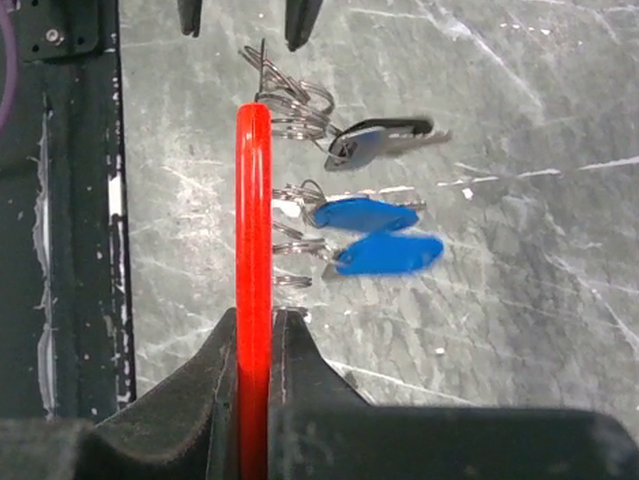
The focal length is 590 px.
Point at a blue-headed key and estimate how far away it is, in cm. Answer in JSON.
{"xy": [386, 254], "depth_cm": 42.1}
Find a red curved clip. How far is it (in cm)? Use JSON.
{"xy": [252, 120], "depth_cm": 11.0}
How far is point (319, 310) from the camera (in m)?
0.43
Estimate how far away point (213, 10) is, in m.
0.47
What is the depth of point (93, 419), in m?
0.45
